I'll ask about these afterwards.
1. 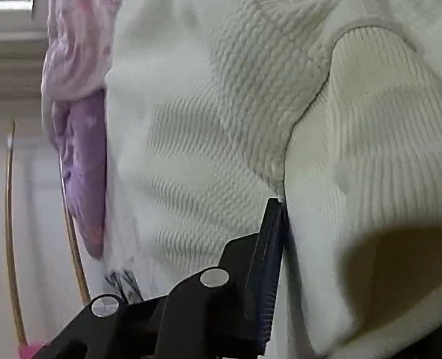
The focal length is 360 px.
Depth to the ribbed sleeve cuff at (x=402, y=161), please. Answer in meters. 0.07
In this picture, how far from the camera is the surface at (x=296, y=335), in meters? 0.10
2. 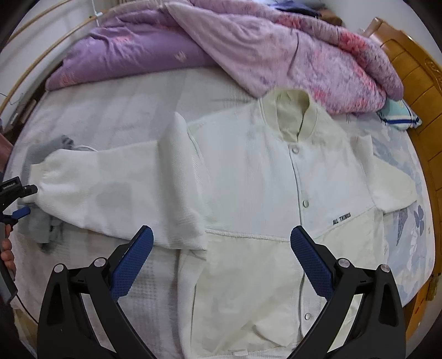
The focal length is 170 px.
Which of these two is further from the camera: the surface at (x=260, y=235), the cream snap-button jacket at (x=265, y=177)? cream snap-button jacket at (x=265, y=177)
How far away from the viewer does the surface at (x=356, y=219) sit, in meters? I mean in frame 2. 0.30
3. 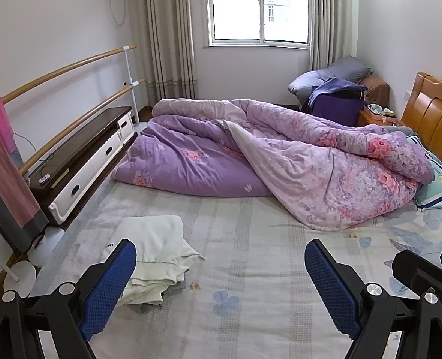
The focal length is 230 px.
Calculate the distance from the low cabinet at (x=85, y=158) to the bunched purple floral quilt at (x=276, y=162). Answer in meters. 1.62
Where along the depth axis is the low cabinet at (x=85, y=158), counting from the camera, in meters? 1.75
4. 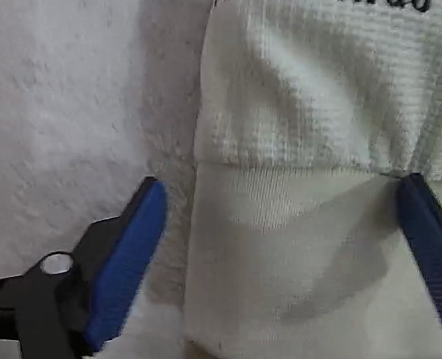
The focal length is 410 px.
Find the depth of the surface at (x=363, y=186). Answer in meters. 0.11
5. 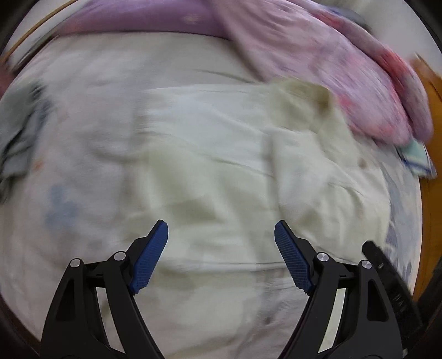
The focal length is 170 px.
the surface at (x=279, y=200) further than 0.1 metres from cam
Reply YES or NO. YES
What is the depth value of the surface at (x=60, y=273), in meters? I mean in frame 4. 0.08
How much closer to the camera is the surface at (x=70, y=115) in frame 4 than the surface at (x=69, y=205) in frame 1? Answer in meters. 1.16
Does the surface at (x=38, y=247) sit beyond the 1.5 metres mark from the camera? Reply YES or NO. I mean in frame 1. YES
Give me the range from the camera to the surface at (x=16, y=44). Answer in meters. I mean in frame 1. 2.87
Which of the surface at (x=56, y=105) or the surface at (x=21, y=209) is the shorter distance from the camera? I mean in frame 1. surface at (x=56, y=105)
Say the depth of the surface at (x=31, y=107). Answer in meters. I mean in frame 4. 0.13
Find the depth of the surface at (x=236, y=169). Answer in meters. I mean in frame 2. 0.34
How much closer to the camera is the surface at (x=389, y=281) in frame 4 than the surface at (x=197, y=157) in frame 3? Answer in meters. 1.02
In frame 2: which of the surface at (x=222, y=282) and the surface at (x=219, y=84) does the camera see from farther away surface at (x=219, y=84)
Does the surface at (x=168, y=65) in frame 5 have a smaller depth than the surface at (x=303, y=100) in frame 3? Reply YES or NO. YES
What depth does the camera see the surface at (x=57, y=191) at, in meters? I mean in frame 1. 2.94
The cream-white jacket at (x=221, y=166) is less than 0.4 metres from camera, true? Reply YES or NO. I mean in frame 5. YES
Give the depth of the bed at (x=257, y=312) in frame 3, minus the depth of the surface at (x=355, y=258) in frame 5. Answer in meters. 0.36
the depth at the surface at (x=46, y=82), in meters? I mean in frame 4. 0.13
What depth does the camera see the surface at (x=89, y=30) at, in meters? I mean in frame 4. 0.13
